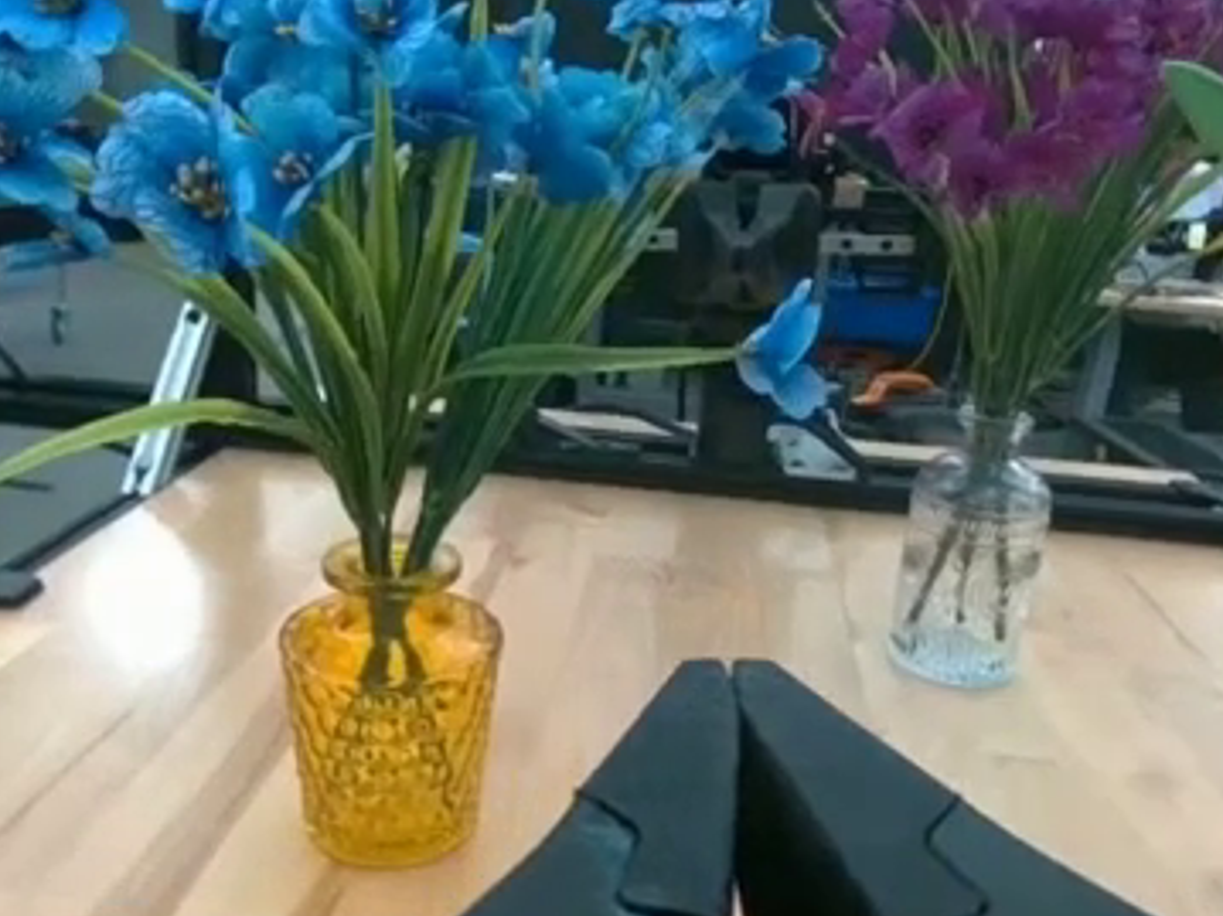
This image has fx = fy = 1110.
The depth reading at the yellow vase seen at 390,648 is 35 cm.
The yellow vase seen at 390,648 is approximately 6 cm in width.
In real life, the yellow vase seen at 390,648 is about 10 cm long.
